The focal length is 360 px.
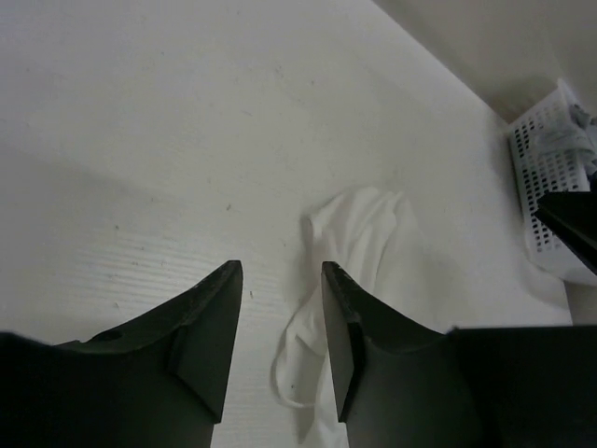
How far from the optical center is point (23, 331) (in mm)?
178

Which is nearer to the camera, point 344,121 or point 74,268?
point 74,268

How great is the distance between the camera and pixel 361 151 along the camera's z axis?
385 mm

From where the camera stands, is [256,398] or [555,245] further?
[555,245]

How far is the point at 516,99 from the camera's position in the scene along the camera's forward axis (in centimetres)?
67.2

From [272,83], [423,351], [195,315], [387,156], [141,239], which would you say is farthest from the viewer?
[387,156]

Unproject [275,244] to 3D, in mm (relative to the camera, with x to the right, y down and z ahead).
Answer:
(-12, 12, 285)

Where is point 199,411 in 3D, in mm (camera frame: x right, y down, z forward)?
(-22, 43, 86)

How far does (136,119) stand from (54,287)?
0.117 meters

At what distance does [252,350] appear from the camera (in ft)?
0.822

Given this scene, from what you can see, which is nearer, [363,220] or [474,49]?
[363,220]

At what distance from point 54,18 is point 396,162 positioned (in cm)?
33.9

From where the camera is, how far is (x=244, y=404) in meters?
0.238

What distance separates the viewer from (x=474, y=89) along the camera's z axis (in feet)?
2.116

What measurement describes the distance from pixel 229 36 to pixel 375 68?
210 mm

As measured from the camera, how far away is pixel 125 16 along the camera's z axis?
0.254 metres

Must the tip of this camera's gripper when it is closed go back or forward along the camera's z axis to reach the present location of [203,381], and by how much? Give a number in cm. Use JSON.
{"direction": "back", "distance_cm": 6.0}

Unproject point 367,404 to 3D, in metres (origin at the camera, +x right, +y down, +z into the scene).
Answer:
(0.014, 0.032, 0.065)

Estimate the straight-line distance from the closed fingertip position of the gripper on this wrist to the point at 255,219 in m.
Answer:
0.133

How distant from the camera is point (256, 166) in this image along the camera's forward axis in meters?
0.292

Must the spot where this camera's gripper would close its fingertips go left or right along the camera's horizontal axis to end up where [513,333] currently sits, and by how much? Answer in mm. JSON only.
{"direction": "right", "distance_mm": 25}

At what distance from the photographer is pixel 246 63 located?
1.033ft

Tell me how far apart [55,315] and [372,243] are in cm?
26.7

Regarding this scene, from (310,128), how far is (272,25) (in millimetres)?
107

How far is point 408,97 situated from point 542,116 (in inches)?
12.11

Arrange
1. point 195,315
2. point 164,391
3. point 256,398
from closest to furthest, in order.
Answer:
point 164,391 < point 195,315 < point 256,398

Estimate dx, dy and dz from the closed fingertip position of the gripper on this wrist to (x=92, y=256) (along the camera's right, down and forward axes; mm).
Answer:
(-108, -1, 55)
